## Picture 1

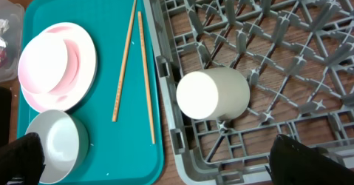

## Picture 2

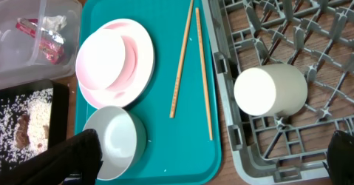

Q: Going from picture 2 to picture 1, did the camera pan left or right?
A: right
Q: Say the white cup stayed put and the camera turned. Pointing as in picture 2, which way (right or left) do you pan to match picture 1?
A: right
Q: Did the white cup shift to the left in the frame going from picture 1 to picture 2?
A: no
